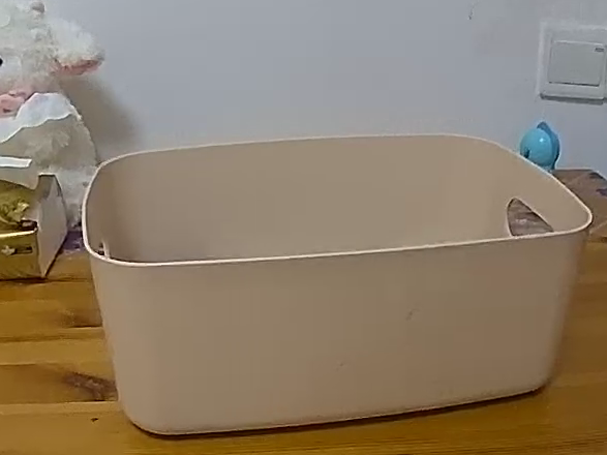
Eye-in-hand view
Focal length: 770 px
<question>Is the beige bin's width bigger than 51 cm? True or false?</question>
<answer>False.</answer>
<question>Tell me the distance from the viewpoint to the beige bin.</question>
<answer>Somewhere near 38.6 cm.</answer>
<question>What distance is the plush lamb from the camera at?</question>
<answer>I'd estimate 68.8 cm.</answer>
